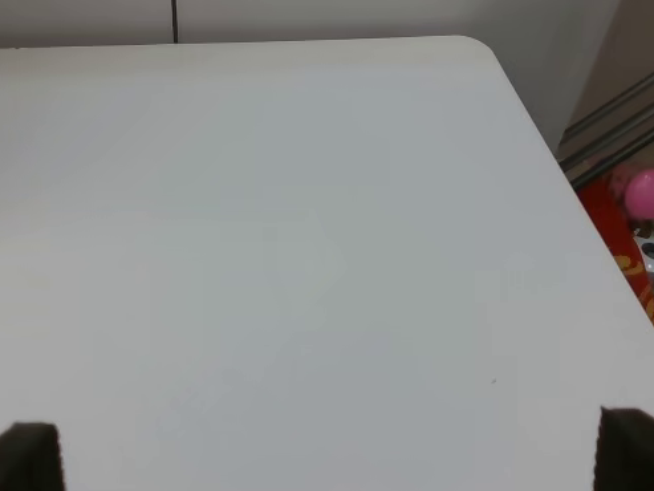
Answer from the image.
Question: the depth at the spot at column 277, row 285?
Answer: about 481 mm

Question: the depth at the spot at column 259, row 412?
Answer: about 419 mm

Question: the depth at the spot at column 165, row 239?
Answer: about 500 mm

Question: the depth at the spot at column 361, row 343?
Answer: about 456 mm

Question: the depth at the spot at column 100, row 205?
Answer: about 517 mm

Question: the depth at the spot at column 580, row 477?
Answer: about 409 mm

